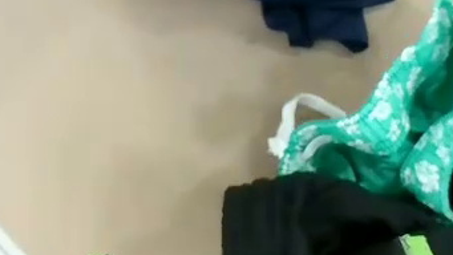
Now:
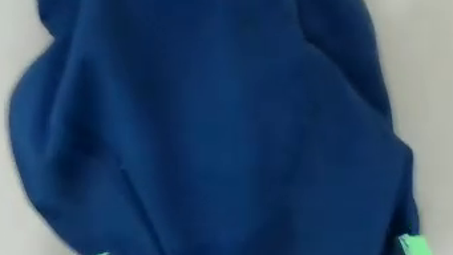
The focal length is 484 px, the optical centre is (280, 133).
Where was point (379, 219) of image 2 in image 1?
out of view
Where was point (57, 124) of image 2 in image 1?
out of view
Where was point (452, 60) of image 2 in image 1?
out of view
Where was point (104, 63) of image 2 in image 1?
out of view
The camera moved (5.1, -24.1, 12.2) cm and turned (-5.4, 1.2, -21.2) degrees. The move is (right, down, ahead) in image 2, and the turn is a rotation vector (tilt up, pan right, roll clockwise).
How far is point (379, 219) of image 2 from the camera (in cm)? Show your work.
Same point in image 1: out of view, so can't triangulate
Estimated depth ≈ 20.0 cm
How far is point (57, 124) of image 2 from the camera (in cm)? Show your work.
Same point in image 1: out of view, so can't triangulate
Estimated depth ≈ 16.9 cm
